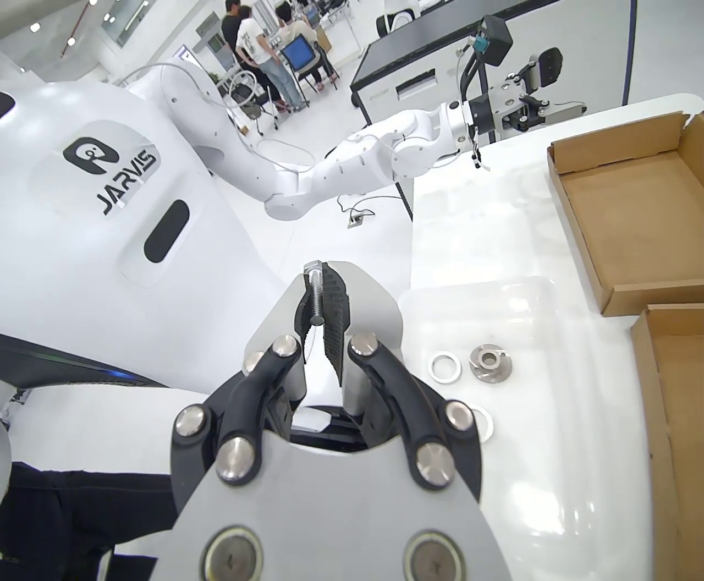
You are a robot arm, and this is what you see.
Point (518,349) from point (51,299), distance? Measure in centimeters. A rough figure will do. 51 cm
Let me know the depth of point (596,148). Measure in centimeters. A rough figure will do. 44 cm
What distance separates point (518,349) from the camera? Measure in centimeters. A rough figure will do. 37 cm
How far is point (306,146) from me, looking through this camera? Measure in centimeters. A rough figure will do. 285 cm
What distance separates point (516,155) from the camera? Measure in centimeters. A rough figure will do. 57 cm
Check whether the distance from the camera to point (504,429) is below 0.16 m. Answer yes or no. no
